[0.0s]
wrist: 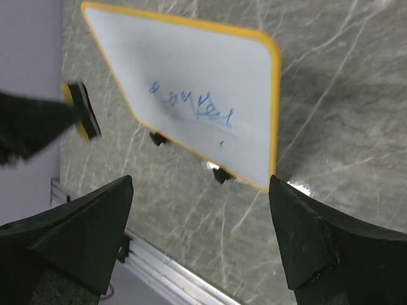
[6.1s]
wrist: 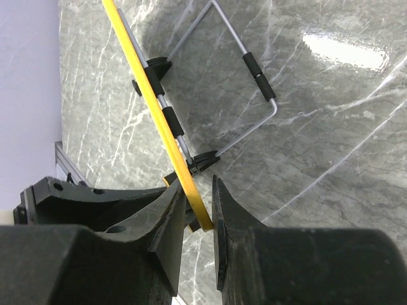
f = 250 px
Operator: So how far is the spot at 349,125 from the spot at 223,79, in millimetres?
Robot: Looks like 144 millimetres.
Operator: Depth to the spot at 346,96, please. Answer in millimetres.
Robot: About 206 millimetres.
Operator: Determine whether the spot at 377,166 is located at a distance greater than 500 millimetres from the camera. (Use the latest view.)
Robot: no
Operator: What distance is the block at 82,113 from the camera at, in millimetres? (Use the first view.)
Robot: Approximately 296 millimetres.
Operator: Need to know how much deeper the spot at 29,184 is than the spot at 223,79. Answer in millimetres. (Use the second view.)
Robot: Depth difference is 494 millimetres.
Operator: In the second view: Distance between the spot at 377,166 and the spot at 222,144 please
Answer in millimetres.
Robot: Estimated: 163 millimetres.
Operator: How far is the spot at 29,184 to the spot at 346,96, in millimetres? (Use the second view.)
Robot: Roughly 909 millimetres in a straight line.
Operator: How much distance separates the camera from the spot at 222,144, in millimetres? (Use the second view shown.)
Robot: 309 millimetres from the camera.
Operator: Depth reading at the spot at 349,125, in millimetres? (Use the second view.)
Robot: Estimated at 208 millimetres.
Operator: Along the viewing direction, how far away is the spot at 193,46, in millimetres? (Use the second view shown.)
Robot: It's 313 millimetres away.
